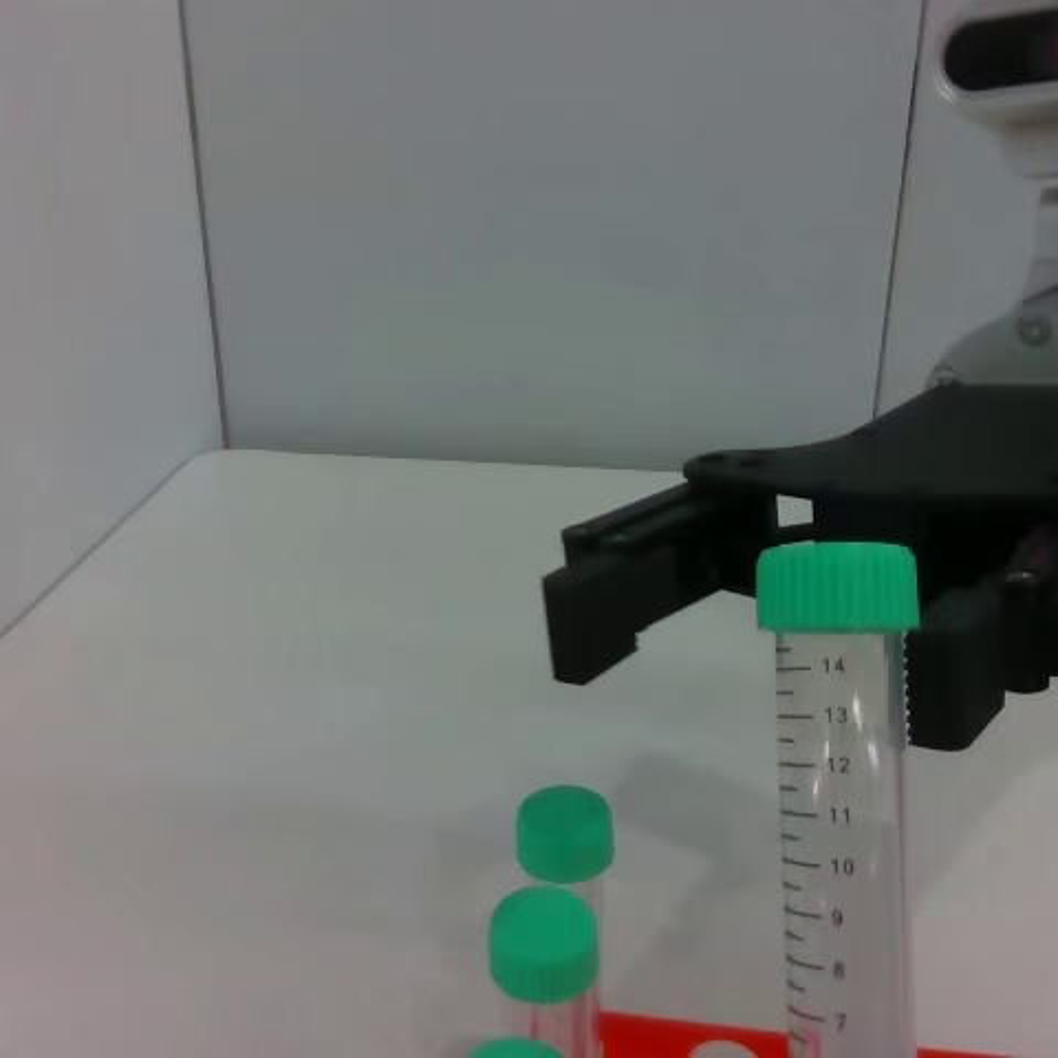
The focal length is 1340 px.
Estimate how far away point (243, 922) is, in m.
0.426
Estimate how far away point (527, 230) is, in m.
0.733
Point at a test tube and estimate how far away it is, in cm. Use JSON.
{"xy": [541, 924], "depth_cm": 25.3}
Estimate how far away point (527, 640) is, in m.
0.591
